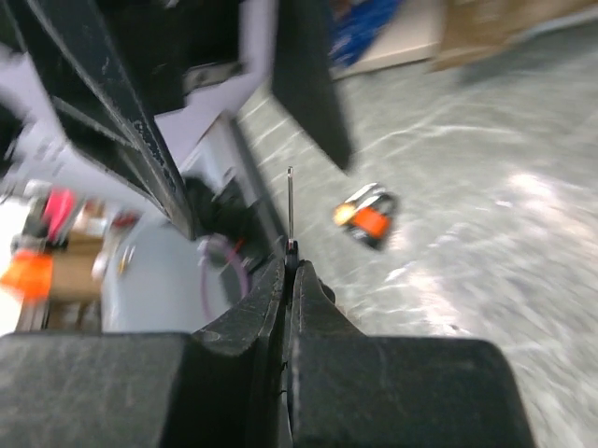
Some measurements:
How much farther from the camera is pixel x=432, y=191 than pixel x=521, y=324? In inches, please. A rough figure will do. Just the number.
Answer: 4
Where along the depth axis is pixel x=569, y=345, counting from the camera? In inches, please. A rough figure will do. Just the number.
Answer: 12
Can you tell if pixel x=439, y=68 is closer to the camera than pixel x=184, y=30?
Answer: Nope.
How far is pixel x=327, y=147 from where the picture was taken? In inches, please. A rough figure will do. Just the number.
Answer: 7
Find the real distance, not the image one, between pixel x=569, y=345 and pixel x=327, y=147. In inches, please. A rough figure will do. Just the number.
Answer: 11
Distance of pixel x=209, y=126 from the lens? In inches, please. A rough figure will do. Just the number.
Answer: 33
